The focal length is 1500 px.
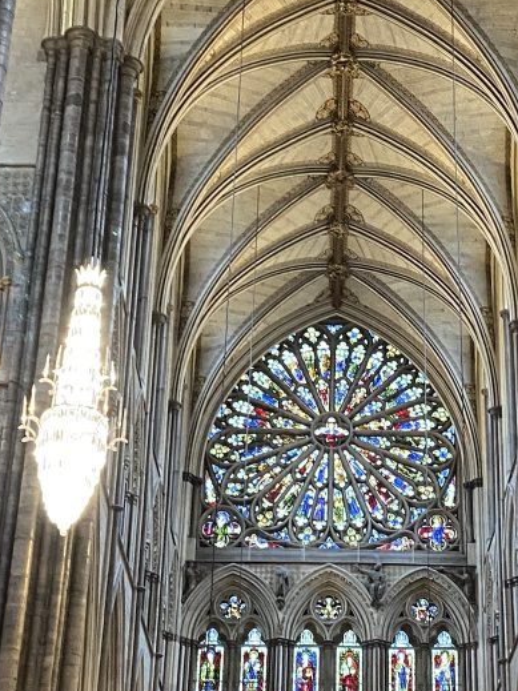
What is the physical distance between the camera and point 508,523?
2752 cm

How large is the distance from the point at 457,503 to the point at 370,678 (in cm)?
448

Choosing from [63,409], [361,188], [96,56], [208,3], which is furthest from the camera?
[361,188]

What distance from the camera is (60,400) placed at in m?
11.2

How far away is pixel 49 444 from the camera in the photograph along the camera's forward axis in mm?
11121

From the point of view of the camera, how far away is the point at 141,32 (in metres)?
20.8

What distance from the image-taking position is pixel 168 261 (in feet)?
89.7

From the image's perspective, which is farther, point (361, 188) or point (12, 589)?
point (361, 188)

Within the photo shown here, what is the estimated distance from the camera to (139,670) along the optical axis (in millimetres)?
25784

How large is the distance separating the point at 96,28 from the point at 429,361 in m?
16.6

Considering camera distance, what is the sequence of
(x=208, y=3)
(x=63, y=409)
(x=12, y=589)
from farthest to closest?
(x=208, y=3)
(x=12, y=589)
(x=63, y=409)

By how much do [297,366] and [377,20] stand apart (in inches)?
423

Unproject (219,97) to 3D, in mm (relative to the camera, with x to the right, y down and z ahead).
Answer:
(-733, -4563, 27723)

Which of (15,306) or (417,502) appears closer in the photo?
(15,306)

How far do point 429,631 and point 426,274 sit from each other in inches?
301

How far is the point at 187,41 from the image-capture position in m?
24.8

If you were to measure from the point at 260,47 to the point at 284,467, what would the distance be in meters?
11.0

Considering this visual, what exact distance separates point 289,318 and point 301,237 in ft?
10.4

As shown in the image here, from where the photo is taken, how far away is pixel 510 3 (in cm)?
2450

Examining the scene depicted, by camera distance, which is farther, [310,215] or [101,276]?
[310,215]

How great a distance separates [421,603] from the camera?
32.6m

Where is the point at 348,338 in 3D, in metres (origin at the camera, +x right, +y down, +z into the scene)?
(2.09, -0.16, 35.19)

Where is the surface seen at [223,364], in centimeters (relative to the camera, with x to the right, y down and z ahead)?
(-80, 42, 3386)
